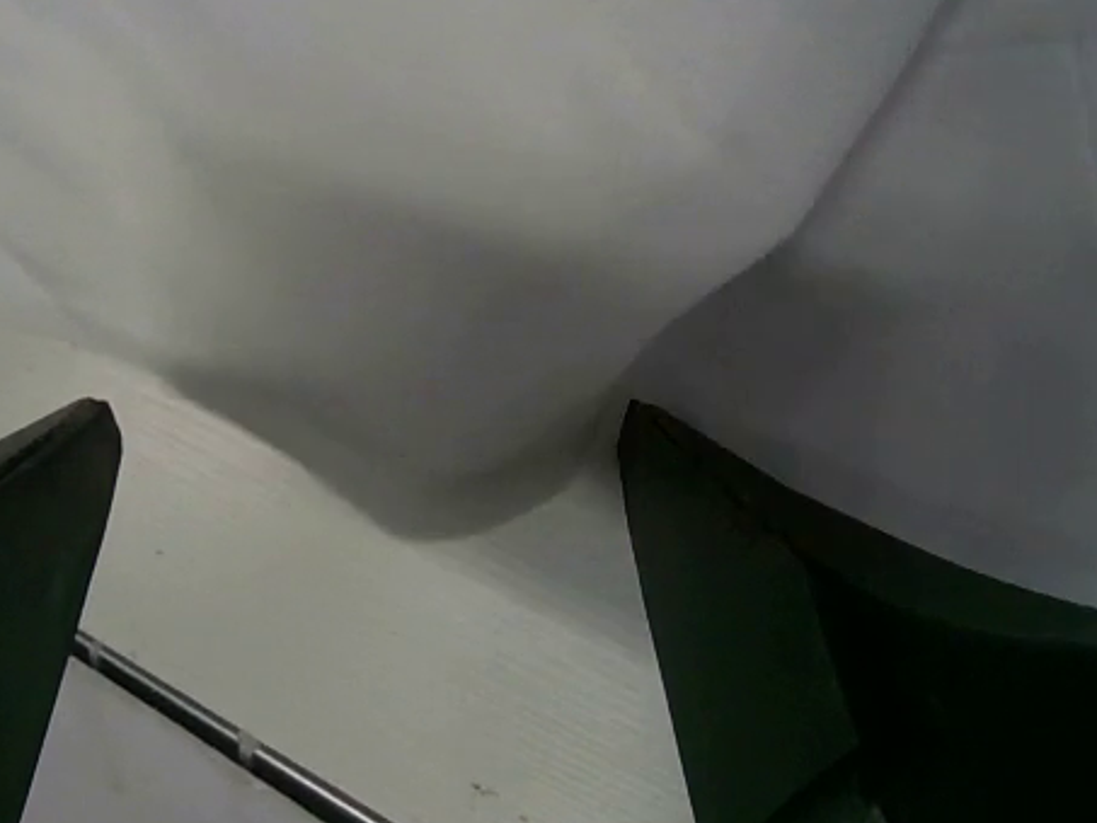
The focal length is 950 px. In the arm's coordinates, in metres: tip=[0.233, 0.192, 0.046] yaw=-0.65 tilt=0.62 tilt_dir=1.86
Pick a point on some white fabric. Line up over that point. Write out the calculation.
White fabric: pixel (354, 73)
Spot straight below the gripper: (456, 336)
Error right in the picture ≈ -0.019 m
Error up in the picture ≈ 0.046 m
Picture right, in the arm's axes = (cos(yaw), sin(yaw)) = (cos(-0.65), sin(-0.65)) = (0.796, -0.605)
Picture up, in the arm's axes = (-sin(yaw), cos(yaw)) = (0.605, 0.796)
Move = error right × picture right + error up × picture up = -0.019 × (0.796, -0.605) + 0.046 × (0.605, 0.796) = (0.013, 0.048) m
Target = tip + move = (0.233, 0.192) + (0.013, 0.048) = (0.246, 0.240) m
Length of the move = √(0.013² + 0.048²) = 0.050 m
Already lined up (within 0.02 m)? 0.050 ≥ 0.02, so no
